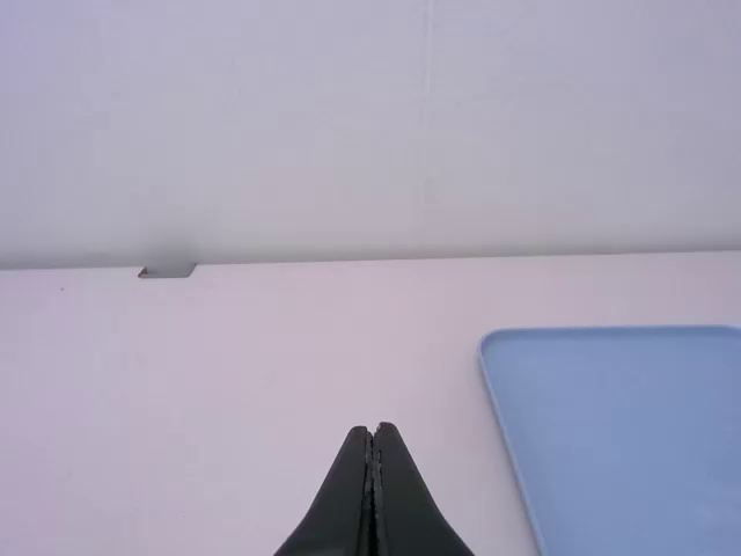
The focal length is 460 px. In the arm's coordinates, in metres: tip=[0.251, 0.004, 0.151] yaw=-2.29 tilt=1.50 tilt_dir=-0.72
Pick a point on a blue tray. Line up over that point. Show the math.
Blue tray: pixel (626, 430)
Going straight down, the gripper lands: below the picture
Gap right in the picture ≈ 0.187 m
Gap up in the picture ≈ 0.172 m
Picture right, in the arm's axes = (cos(yaw), sin(yaw)) = (cos(-2.29), sin(-2.29)) = (-0.659, -0.752)
Picture up, in the arm's axes = (-sin(yaw), cos(yaw)) = (0.752, -0.659)
Move = gap right · picture right + gap up · picture up = 0.187 · (-0.659, -0.752) + 0.172 · (0.752, -0.659) = (0.006, -0.254) m
New position = tip + move = (0.251, 0.004) + (0.006, -0.254) = (0.257, -0.250) m
Length of the move = √(0.006² + (-0.254)²) = 0.254 m
Lined up before moving (within 0.02 m)? 0.254 ≥ 0.02, so no
